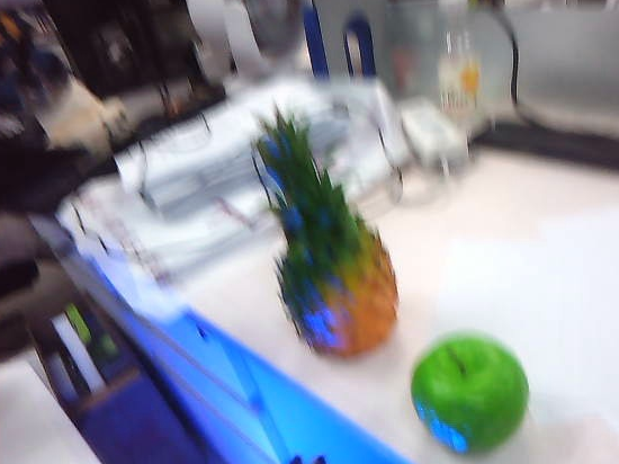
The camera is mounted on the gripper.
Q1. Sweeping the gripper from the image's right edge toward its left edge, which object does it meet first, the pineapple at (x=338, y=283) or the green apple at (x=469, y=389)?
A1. the green apple

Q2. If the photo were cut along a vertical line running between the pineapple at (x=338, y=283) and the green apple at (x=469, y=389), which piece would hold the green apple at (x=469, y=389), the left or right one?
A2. right

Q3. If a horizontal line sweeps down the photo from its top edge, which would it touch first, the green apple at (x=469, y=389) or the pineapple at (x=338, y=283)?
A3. the pineapple

